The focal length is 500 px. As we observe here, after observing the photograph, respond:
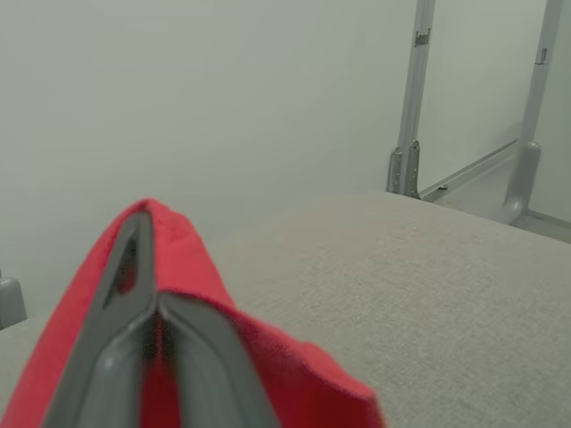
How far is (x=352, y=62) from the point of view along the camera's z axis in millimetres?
1099

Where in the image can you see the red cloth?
[301,395]

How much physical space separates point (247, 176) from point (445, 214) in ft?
1.408

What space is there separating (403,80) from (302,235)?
79.9 centimetres

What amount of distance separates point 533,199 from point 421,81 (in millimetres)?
375

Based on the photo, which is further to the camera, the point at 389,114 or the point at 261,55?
the point at 389,114

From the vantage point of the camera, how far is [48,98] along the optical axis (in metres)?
0.645

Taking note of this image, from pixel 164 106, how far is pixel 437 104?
2.677ft

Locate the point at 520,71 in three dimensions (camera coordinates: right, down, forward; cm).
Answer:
(68.6, -42.8, 166.5)

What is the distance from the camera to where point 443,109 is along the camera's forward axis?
4.596ft

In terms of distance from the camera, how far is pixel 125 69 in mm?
718

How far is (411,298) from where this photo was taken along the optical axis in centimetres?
47.2

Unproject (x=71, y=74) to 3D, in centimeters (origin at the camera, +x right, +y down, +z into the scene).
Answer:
(-29.6, -19.6, 65.8)

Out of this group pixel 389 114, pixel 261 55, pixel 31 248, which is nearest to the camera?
pixel 31 248

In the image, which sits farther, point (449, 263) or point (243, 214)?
point (243, 214)

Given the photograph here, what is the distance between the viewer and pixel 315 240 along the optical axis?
57.7 centimetres

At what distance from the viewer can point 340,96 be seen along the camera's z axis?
43.69 inches

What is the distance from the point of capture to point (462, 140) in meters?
1.537
